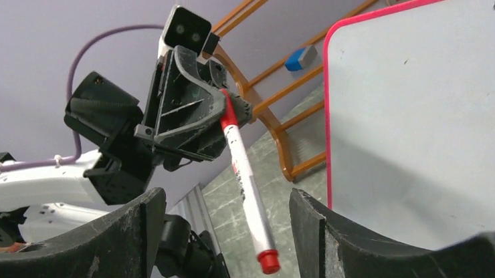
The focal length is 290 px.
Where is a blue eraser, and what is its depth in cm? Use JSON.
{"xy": [300, 60], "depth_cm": 50.6}
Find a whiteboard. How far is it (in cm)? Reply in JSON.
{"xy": [422, 56], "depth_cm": 21.4}
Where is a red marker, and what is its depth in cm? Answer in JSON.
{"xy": [256, 217], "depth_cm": 14.4}
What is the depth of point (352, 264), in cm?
6.6
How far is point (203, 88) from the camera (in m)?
0.226
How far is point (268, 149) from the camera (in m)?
0.718
